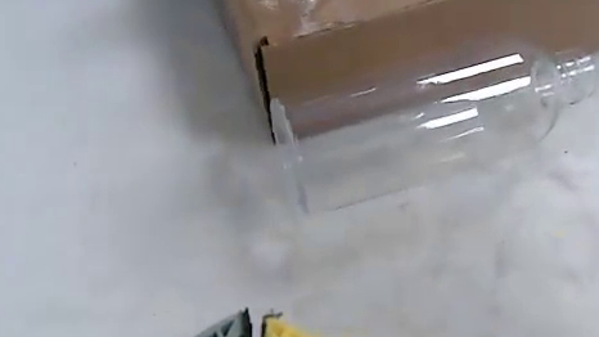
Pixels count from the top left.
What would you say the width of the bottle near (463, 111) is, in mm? 42
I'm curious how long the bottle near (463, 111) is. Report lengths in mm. 132
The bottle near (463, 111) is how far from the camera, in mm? 233
